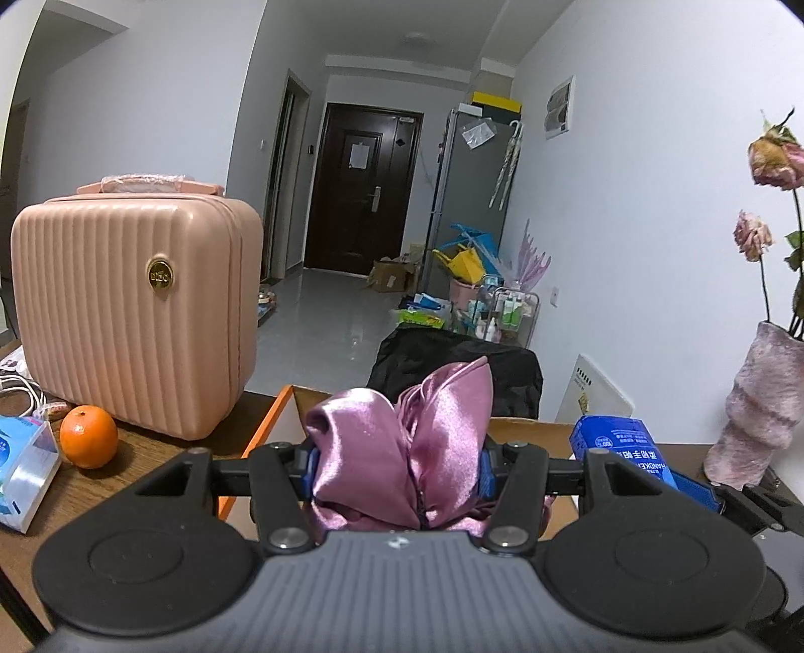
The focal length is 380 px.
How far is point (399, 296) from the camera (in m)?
3.942
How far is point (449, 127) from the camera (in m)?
2.466
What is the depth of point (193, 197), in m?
0.270
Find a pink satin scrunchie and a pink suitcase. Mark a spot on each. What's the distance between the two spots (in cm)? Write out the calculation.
Pink satin scrunchie: at (395, 468), depth ≈ 11.1 cm
Pink suitcase: at (135, 291), depth ≈ 25.9 cm
Offset in the image plane ≈ 23.6 cm
Depth offset = 25.9 − 11.1 = 14.8 cm
Distance = √(offset in the image plane² + depth offset²) = √(23.6² + 14.8²) = 27.9 cm
